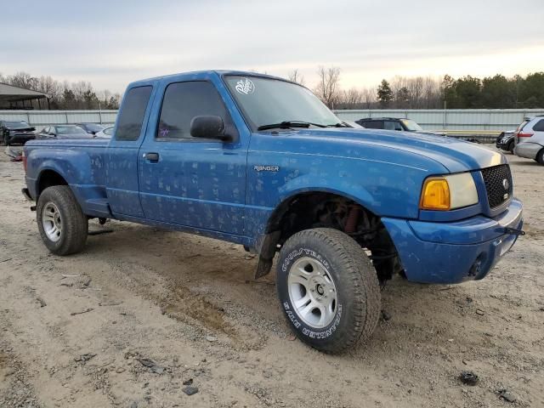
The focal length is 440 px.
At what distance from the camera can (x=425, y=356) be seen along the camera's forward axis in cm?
312

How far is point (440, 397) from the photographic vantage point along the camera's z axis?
8.70ft

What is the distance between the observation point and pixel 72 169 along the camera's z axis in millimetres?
5195

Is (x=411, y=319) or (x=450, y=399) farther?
(x=411, y=319)

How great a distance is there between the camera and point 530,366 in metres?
2.95

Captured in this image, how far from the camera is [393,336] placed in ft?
11.2

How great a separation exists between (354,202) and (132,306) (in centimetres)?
222

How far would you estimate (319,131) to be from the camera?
3580 mm

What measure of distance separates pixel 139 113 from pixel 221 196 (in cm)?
157

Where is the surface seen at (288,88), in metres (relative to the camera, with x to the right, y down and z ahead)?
(0.16, -1.14, 4.40)

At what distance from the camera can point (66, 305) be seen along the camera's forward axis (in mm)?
4016

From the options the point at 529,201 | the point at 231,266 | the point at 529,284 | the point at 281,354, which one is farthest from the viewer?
the point at 529,201

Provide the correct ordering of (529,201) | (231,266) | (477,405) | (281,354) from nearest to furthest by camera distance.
1. (477,405)
2. (281,354)
3. (231,266)
4. (529,201)

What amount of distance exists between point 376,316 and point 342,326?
0.24m

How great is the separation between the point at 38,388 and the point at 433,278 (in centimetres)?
258

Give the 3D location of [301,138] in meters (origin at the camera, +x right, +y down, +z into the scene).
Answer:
(0.22, -0.49, 3.31)

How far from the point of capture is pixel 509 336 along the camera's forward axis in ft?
11.1

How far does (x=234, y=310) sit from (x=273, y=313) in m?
0.35

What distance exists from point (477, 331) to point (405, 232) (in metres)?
1.34

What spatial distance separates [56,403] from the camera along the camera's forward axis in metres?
2.62

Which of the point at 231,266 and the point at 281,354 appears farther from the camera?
the point at 231,266

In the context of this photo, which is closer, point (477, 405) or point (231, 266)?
point (477, 405)

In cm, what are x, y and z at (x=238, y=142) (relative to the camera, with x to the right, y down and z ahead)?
(-27, -50, 359)
